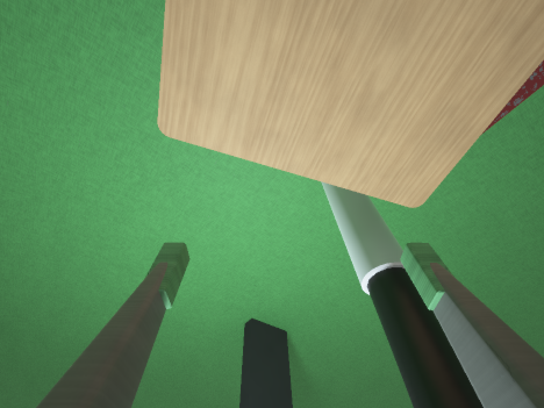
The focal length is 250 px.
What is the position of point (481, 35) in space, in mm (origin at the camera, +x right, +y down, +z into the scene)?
(196, -157, 235)

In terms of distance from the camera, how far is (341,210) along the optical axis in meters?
0.54

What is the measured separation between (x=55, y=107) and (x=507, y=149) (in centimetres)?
178.2

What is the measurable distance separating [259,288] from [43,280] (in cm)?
126.7

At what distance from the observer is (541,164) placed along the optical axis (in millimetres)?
1090

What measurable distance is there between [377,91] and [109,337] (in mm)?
290

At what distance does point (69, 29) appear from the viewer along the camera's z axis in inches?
30.49

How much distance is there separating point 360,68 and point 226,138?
6.16 inches

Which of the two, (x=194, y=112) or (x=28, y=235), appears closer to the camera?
(x=194, y=112)

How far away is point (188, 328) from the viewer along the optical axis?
177.2 cm

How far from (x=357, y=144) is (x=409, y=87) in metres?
0.07

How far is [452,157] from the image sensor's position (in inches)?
12.00

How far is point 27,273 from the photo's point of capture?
4.575 feet

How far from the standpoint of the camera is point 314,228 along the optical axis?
126.3cm

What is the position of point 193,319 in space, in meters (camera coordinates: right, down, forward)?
(-0.544, 0.807, 1.705)

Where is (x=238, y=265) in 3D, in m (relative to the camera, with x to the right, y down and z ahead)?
(-0.186, 0.356, 1.406)

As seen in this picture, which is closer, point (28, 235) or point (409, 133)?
point (409, 133)

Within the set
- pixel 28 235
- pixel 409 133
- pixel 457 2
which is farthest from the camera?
pixel 28 235

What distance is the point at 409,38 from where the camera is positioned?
0.769 ft

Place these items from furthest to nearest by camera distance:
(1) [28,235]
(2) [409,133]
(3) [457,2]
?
1. (1) [28,235]
2. (2) [409,133]
3. (3) [457,2]

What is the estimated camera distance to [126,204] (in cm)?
114.5

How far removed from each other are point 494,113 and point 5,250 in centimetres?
196.2
